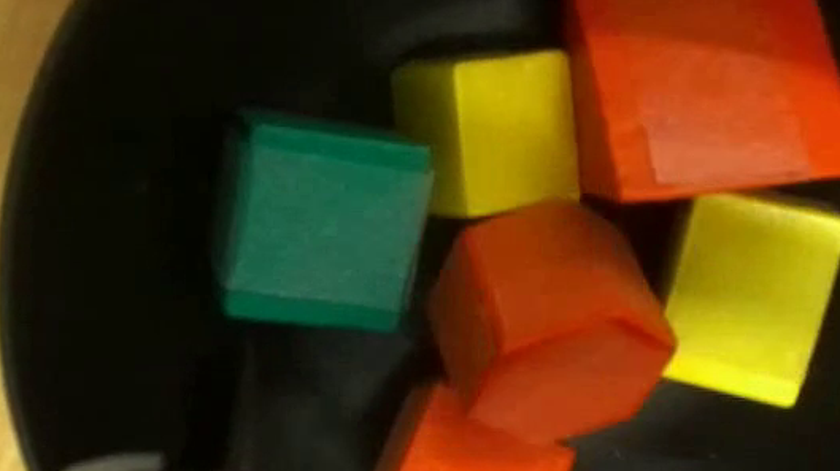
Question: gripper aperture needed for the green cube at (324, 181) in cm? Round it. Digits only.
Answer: 3

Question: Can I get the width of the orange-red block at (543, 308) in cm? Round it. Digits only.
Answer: 4

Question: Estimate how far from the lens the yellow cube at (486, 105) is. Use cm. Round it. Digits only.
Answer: 20

